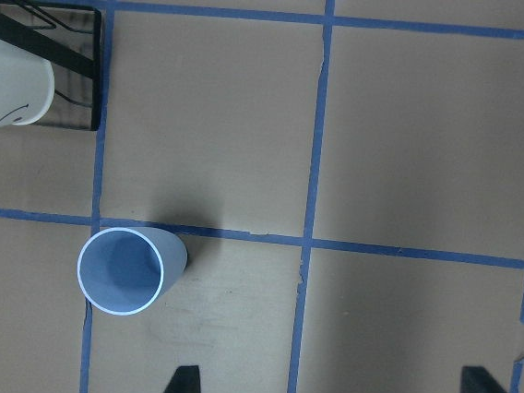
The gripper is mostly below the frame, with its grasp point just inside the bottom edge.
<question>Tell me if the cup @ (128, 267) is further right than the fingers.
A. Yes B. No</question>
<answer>B</answer>
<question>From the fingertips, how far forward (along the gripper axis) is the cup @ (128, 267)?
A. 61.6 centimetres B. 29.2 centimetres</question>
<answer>B</answer>
